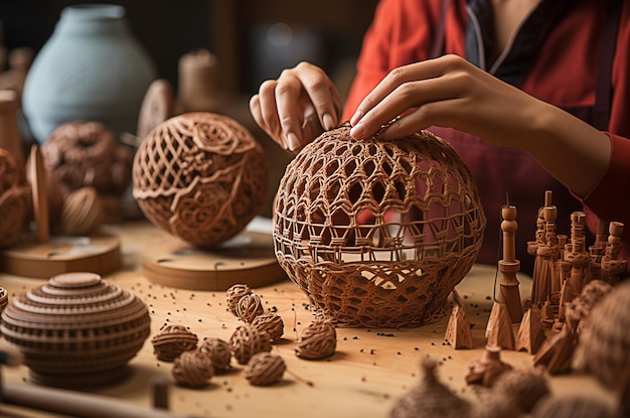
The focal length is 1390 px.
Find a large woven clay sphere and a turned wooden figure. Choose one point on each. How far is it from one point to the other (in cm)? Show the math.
Large woven clay sphere: at (377, 227), depth ≈ 138.5 cm
Turned wooden figure: at (510, 266), depth ≈ 142.3 cm
Offset in the image plane ≈ 14.3 cm
Depth offset = 142.3 − 138.5 = 3.8 cm
Total distance = √(offset in the image plane² + depth offset²) = √(14.3² + 3.8²) = 14.8 cm
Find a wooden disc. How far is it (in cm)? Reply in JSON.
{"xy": [212, 263], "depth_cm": 161.8}
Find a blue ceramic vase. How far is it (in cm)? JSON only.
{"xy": [88, 73], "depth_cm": 199.5}
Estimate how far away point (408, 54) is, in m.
1.832
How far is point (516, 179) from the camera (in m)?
1.699
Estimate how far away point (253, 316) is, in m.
1.449
